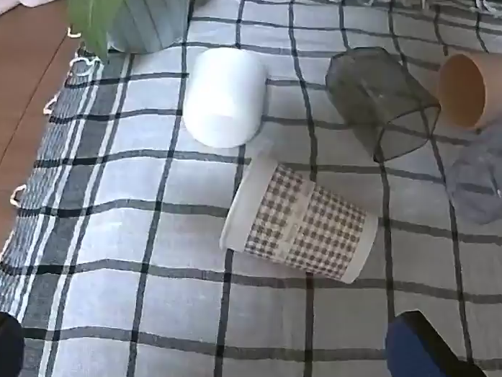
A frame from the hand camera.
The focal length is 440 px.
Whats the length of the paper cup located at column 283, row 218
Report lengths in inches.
Approx. 3.7 in.
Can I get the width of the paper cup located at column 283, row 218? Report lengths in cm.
Approx. 5.5 cm.
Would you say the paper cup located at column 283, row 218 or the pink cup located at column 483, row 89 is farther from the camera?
The pink cup.
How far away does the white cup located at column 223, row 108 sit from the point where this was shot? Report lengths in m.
Approx. 0.339 m.
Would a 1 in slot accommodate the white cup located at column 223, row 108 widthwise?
No.
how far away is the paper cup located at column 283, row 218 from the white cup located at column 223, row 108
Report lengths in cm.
Approx. 11.1 cm.
